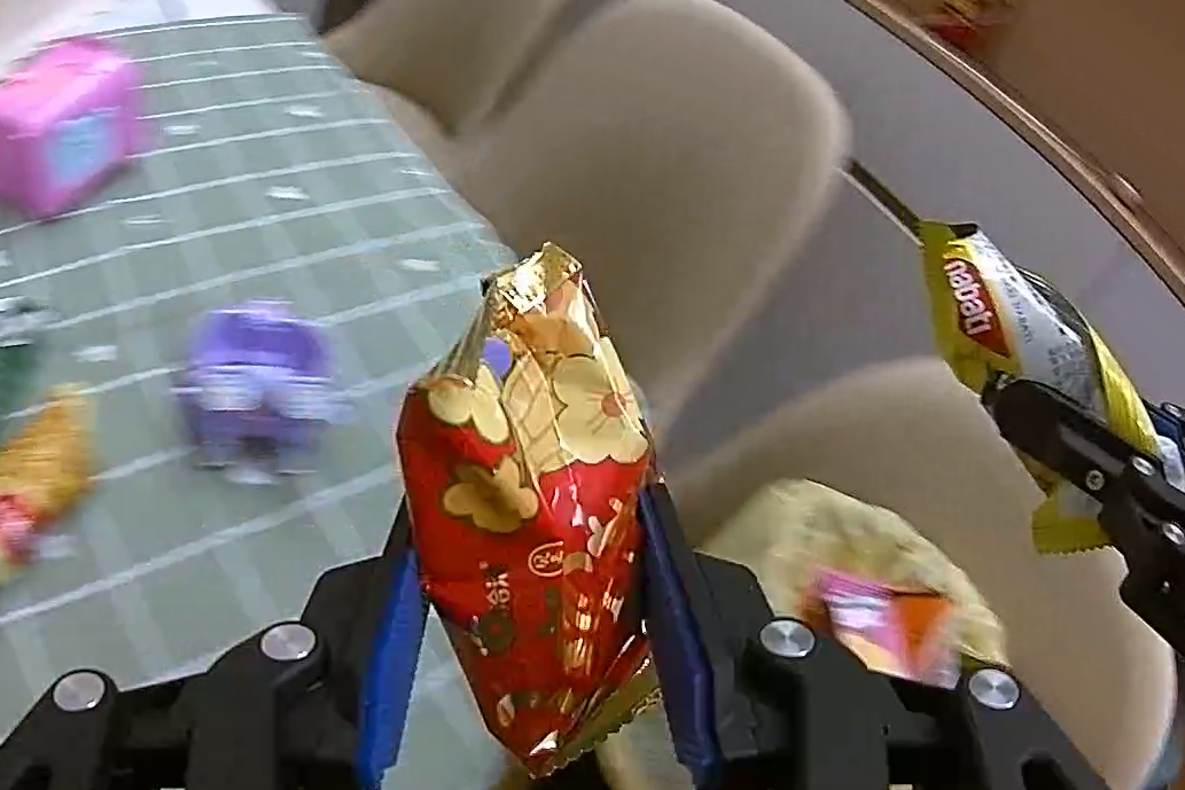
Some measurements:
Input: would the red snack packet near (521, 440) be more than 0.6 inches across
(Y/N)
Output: Y
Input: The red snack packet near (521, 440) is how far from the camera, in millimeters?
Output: Roughly 100 millimeters.
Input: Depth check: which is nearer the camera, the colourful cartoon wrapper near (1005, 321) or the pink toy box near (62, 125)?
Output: The colourful cartoon wrapper is closer.
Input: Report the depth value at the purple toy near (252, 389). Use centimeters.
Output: Roughly 27.4 centimeters.
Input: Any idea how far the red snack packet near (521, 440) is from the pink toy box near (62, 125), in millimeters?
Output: About 368 millimeters.
